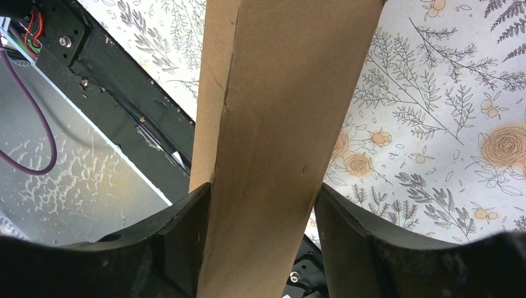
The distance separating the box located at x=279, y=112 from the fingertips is 2 inches.
